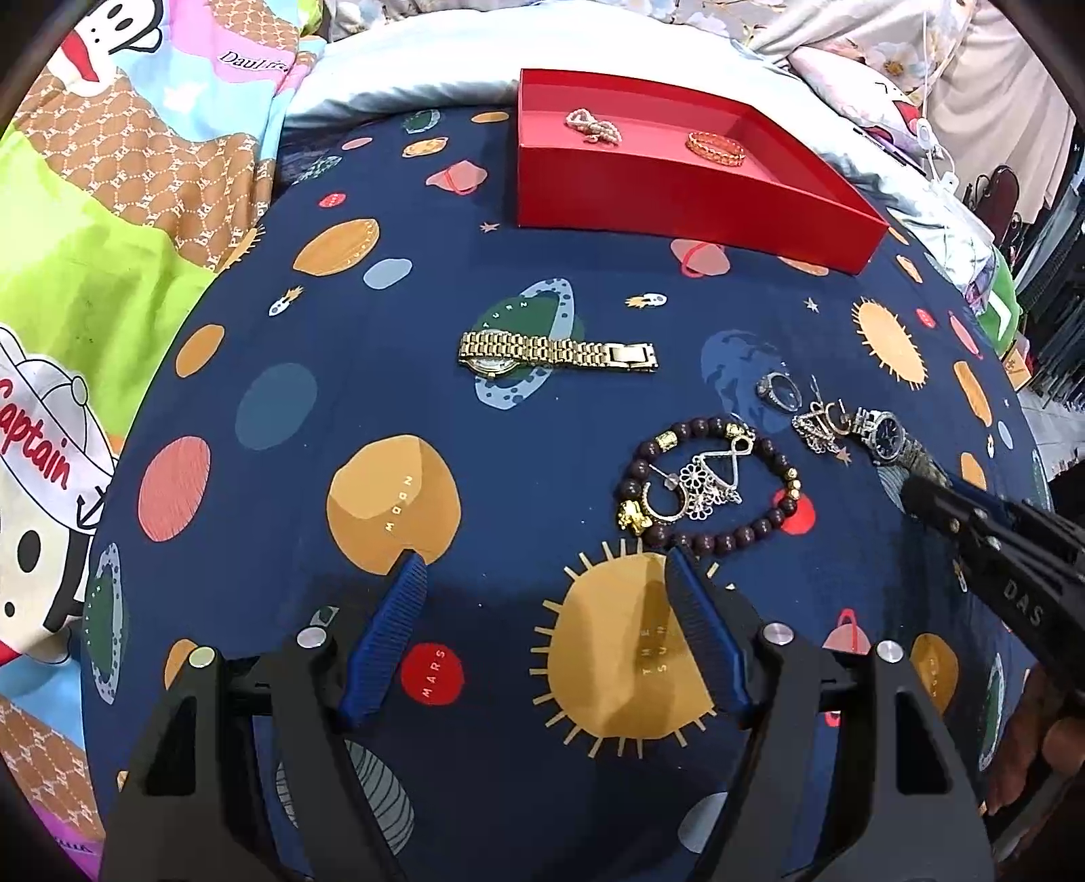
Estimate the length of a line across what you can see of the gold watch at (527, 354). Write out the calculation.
Real span ~ 7.9 cm
Endpoints: (458, 354), (656, 354)
Span in pixels = 656 - 458 = 198 px
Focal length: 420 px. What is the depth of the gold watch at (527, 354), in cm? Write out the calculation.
Distance from the camera = focal length * real span / span in pixels = 420 * 7.9 / 198 = 16.8 cm
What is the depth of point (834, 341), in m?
0.182
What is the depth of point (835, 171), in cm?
21.0
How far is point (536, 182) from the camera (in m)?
0.177
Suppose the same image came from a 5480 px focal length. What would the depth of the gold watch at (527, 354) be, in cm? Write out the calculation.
Distance from the camera = focal length * real span / span in pixels = 5480 * 7.9 / 198 = 218.6 cm
